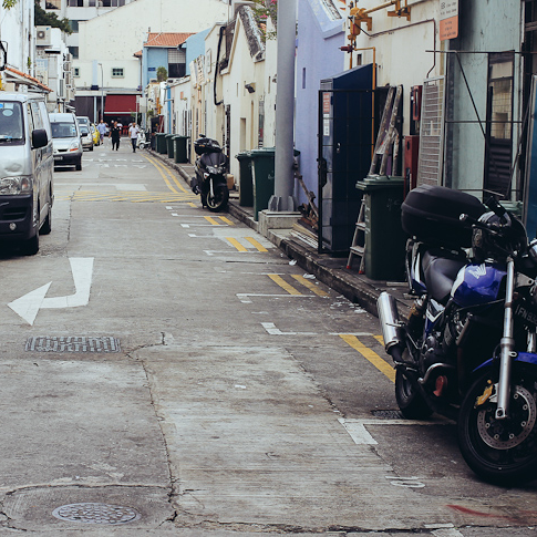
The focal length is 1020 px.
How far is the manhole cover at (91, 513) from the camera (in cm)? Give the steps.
Edges: (52, 511), (140, 516)
Real span ≈ 40.0 cm
Span in pixels = √((140 - 52)² + (516 - 511)²) = 88 px
Depth = focal length · real span / span in pixels = 1020 · 40.0 / 88 = 463.6 cm
